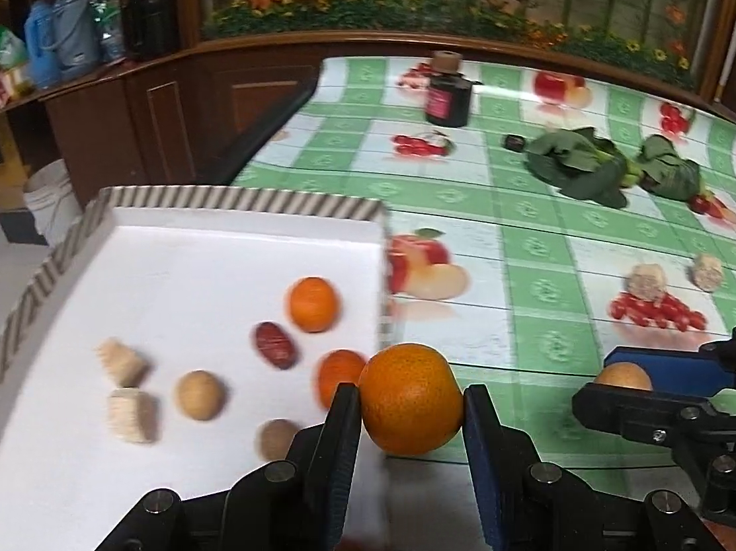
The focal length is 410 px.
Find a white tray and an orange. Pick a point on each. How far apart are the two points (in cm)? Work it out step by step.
White tray: at (177, 272), depth ≈ 24.1 cm
Orange: at (408, 392), depth ≈ 10.9 cm
Gap in the image plane ≈ 16.2 cm
Depth gap = 24.1 - 10.9 = 13.2 cm
Total distance = √(gap in the image plane² + depth gap²) = √(16.2² + 13.2²) = 20.9 cm
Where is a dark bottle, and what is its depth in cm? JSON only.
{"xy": [449, 90], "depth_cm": 43.1}
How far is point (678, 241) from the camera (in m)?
0.34
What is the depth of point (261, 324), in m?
0.21
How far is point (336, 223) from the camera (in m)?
0.27
